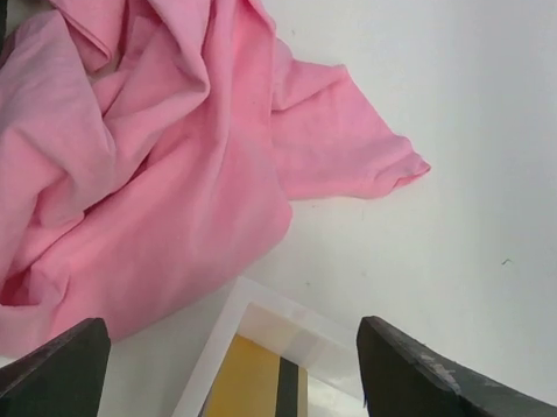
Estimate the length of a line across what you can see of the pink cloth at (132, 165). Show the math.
Real span ≈ 19.9 cm
Endpoints: (46, 12), (204, 294)
Apparent span = sqrt((204 - 46)^2 + (294 - 12)^2) = 323 px
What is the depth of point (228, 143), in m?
0.322
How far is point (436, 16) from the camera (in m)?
0.441
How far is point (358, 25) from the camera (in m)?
0.416
